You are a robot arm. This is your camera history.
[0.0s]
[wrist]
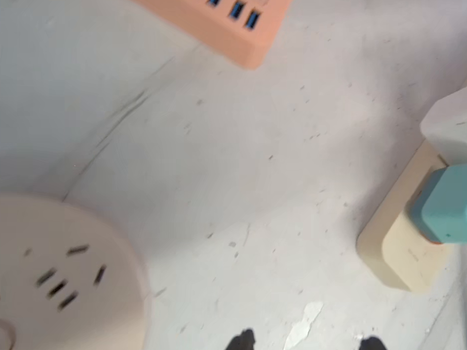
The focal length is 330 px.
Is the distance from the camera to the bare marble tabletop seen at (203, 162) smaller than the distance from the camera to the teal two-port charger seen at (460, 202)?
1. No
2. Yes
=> 1
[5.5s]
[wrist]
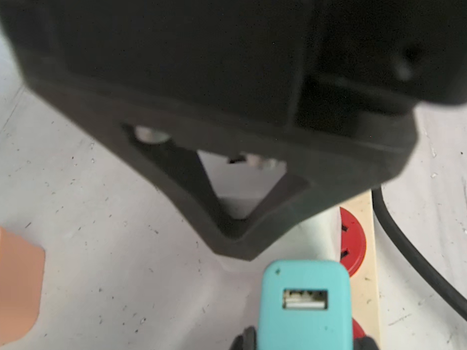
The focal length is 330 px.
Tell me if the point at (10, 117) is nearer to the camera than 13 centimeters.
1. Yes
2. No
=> 2
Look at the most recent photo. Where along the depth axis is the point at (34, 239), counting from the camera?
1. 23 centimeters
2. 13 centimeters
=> 1
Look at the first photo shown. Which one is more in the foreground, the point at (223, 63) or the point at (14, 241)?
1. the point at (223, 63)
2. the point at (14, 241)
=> 2
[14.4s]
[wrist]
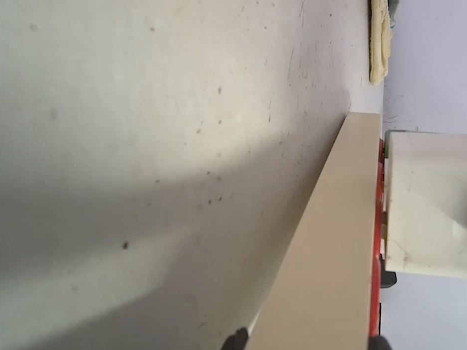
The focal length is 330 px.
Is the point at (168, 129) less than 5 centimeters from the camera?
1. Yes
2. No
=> 2
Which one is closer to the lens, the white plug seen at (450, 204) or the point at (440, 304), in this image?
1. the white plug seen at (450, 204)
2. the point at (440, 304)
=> 1
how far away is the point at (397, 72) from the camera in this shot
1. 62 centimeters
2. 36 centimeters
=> 1
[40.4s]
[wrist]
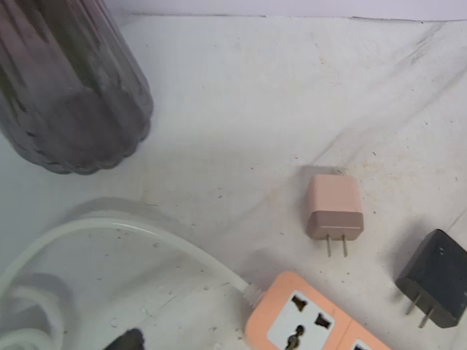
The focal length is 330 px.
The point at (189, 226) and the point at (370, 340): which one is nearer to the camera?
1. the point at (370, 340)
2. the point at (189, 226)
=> 1
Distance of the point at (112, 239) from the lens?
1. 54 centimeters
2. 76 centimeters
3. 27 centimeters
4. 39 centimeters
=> 3
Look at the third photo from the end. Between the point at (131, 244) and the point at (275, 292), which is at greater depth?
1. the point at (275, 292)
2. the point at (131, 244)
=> 2
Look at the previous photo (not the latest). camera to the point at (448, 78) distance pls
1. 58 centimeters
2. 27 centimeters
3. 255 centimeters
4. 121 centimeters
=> 1
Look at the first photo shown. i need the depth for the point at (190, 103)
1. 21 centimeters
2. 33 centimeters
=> 1
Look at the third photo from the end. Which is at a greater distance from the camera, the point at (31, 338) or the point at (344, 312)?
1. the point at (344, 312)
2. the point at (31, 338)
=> 2
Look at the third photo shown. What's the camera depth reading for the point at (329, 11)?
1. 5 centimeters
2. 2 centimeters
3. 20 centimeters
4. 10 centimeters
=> 3
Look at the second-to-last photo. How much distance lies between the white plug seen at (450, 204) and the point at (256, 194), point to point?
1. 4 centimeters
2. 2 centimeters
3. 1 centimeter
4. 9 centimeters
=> 4
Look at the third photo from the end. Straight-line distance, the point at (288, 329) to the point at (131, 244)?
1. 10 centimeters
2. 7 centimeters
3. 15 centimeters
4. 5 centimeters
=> 3
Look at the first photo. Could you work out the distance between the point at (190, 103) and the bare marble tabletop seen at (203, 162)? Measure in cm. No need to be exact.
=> 3 centimeters
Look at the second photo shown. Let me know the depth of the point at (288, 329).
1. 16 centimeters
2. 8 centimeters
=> 2
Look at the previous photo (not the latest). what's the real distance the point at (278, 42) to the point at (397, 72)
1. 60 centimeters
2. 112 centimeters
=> 1
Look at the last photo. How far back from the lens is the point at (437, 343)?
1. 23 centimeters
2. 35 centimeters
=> 1
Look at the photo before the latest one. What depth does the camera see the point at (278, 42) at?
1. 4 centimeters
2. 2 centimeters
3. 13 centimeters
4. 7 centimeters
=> 3
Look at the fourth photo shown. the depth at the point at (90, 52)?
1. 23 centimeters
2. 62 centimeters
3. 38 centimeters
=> 1
